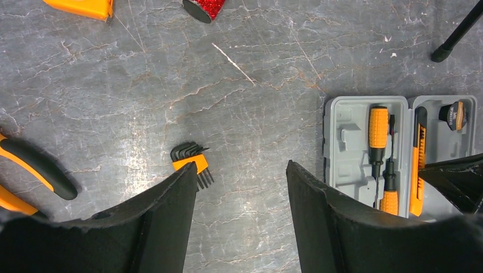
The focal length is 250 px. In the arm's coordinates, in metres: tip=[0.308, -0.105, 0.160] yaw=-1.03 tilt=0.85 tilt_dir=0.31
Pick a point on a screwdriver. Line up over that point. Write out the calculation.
Screwdriver: pixel (379, 113)
Where the gripper would land: (212, 145)
Offset right in the image ≈ 0.218 m
Offset up in the image ≈ 0.039 m
Image right, in the arm's axes = (cos(yaw), sin(yaw)) = (cos(-1.03), sin(-1.03)) = (0.515, -0.857)
Image up, in the arm's axes = (-sin(yaw), cos(yaw)) = (0.857, 0.515)
Move = offset right * image right + offset up * image up = 0.218 * (0.515, -0.857) + 0.039 * (0.857, 0.515) = (0.146, -0.167) m
Target = tip + move = (0.308, -0.105) + (0.146, -0.167) = (0.454, -0.272) m
Length of the move = sqrt(0.146^2 + (-0.167)^2) = 0.222 m
Lined up before the move (within 0.02 m)? 0.222 >= 0.02, so no
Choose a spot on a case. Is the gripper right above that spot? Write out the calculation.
Case: pixel (450, 144)
Where the gripper would land: (212, 145)
Offset right in the image ≈ 0.355 m
Offset up in the image ≈ -0.007 m
Image right, in the arm's axes = (cos(yaw), sin(yaw)) = (cos(-1.03), sin(-1.03)) = (0.515, -0.857)
Image up, in the arm's axes = (-sin(yaw), cos(yaw)) = (0.857, 0.515)
Move = offset right * image right + offset up * image up = 0.355 * (0.515, -0.857) + (-0.007) * (0.857, 0.515) = (0.177, -0.308) m
Target = tip + move = (0.308, -0.105) + (0.177, -0.308) = (0.485, -0.413) m
Length of the move = sqrt(0.177^2 + (-0.308)^2) = 0.355 m
Lined up (within 0.02 m)? 0.355 >= 0.02, so no
